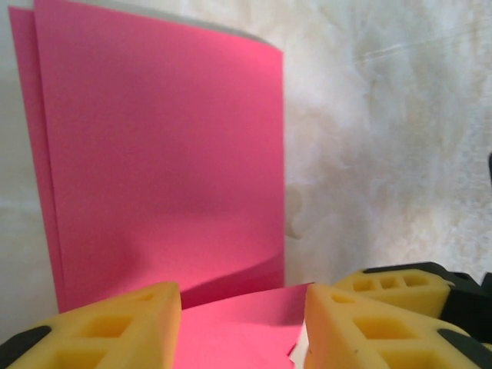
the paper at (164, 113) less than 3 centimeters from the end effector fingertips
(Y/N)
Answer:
N
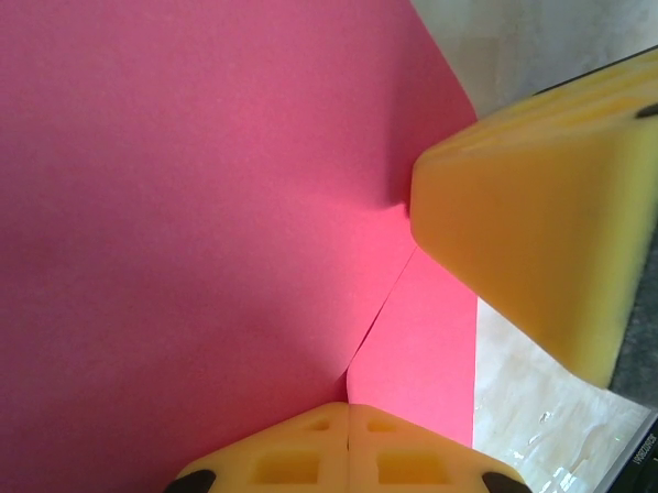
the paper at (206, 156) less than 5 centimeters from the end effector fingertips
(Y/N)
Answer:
N
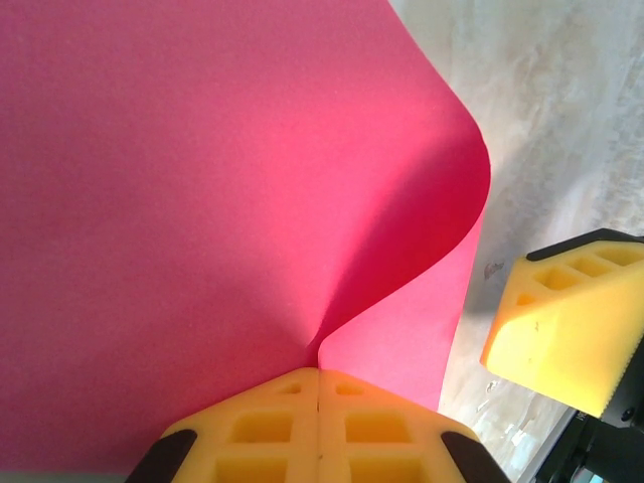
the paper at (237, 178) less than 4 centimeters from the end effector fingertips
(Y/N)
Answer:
N
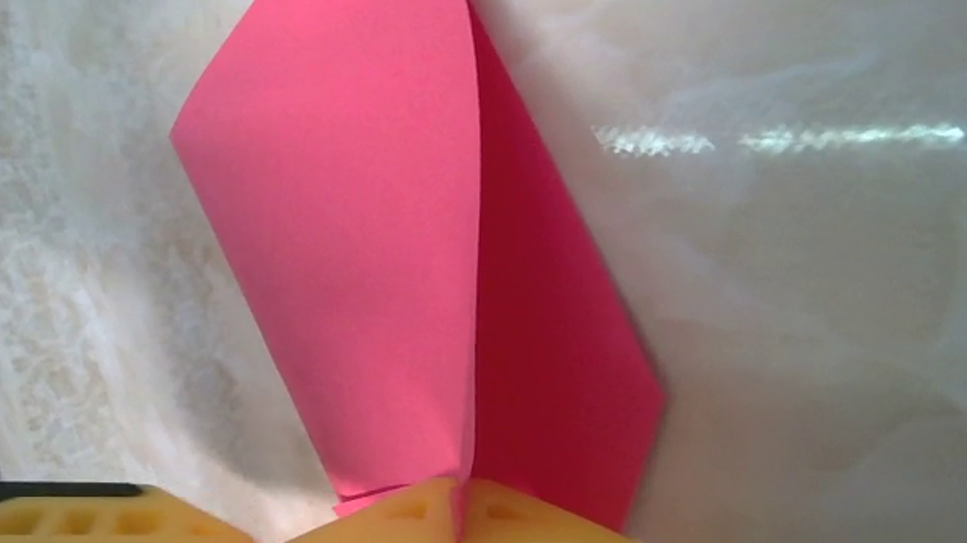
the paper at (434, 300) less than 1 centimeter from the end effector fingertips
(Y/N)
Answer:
N
